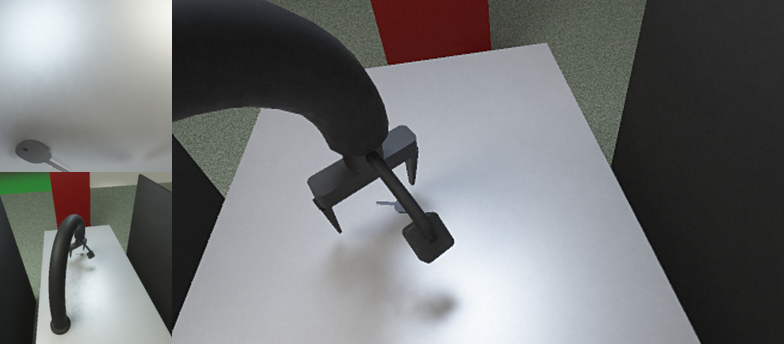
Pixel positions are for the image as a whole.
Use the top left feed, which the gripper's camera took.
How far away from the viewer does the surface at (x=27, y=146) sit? approximately 0.113 m
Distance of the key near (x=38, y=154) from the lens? approximately 0.120 m
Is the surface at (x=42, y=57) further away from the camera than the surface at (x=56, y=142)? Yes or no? no
